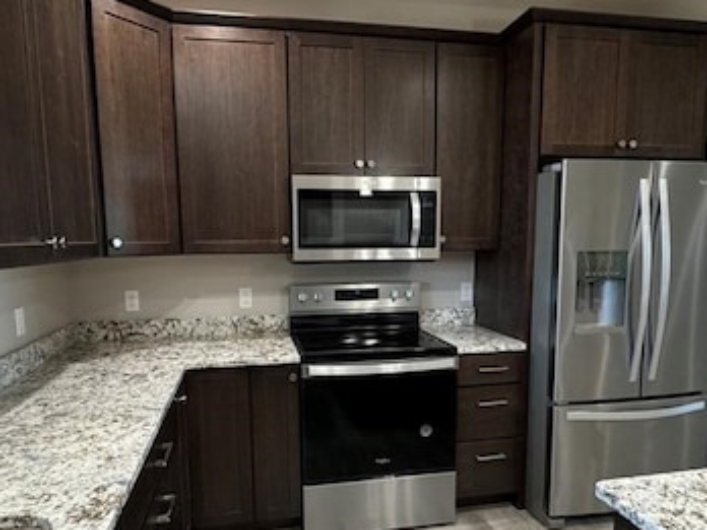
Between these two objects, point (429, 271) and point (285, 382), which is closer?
point (285, 382)

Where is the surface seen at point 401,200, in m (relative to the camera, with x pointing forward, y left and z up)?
(2.73, -0.24, 0.31)

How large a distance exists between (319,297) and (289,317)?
0.20 m

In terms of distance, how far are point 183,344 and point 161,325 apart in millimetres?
226

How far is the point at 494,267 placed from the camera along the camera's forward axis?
292 centimetres

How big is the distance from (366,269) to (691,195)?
1.61 m

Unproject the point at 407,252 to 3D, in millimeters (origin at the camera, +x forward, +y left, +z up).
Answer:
(2724, -271, 50)

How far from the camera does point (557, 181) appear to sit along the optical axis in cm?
245

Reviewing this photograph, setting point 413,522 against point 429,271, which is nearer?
point 413,522

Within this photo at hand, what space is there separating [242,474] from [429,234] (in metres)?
1.47

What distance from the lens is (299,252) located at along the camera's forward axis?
2.65m

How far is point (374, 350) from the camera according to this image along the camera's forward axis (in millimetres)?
2480

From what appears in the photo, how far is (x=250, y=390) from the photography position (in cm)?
235

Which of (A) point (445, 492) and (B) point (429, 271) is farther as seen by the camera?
(B) point (429, 271)

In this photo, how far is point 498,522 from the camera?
2.56 meters

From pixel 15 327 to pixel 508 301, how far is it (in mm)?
2231

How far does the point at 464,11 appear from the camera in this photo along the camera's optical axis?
3132 millimetres

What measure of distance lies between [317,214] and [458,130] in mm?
850

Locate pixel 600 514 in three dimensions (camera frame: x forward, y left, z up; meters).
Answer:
(2.60, -1.24, -1.26)

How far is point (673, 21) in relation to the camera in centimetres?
263

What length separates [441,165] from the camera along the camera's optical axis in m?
2.81
